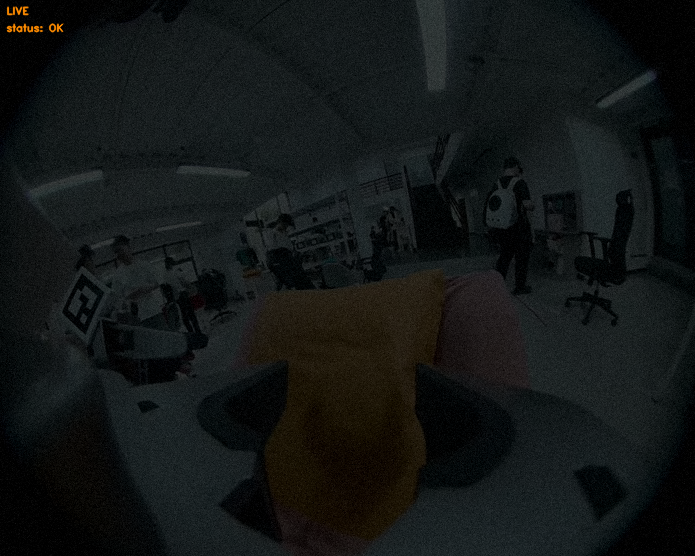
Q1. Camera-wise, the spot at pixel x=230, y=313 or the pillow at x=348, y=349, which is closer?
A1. The nearer one is the pillow at x=348, y=349.

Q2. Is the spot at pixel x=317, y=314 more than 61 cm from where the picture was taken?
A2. no

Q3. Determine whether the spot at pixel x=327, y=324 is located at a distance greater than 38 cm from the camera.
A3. no

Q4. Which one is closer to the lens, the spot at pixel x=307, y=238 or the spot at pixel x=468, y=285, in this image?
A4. Going with the spot at pixel x=468, y=285.

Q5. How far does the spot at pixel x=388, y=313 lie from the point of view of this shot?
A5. Approximately 22.2 cm.

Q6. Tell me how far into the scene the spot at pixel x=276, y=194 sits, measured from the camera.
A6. Roughly 374.8 cm.

